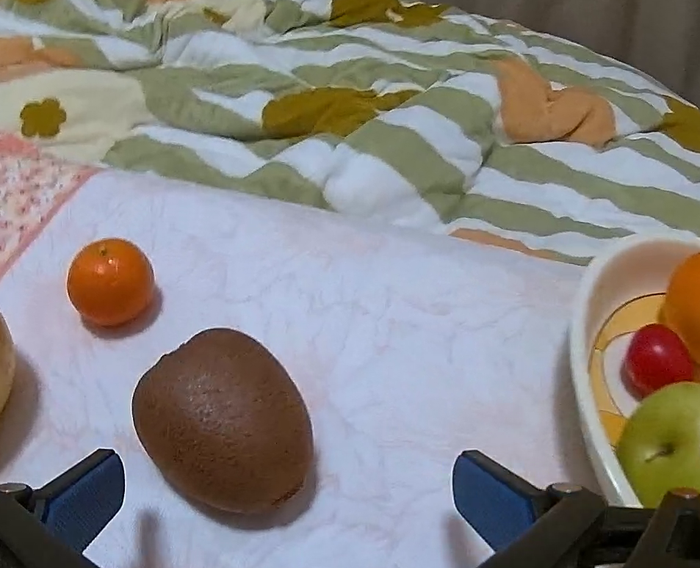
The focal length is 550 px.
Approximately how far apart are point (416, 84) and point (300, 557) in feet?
2.386

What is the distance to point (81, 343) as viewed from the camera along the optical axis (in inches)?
8.23

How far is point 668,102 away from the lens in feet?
2.887

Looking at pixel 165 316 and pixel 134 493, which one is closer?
pixel 134 493

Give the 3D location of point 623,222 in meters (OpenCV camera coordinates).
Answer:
(0.341, -0.081, 0.618)

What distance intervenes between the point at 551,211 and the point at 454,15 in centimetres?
59.9

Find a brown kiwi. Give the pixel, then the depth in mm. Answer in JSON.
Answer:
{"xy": [223, 415], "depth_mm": 156}

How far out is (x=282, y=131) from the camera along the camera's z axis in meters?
0.658

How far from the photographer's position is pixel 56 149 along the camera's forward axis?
2.016 ft

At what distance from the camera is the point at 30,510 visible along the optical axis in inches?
3.16

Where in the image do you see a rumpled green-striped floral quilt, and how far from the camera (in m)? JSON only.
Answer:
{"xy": [278, 64], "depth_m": 0.770}

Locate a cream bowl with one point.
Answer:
(590,344)

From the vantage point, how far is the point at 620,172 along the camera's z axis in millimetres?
704

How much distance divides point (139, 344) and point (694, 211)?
726 mm

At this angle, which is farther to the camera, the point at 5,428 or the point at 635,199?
the point at 635,199

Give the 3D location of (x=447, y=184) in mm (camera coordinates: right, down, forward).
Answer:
(110, -111, 601)

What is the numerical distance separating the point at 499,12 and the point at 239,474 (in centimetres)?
132.4

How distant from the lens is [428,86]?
77.3 cm

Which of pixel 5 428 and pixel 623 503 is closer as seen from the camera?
pixel 623 503

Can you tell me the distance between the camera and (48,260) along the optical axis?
239 mm
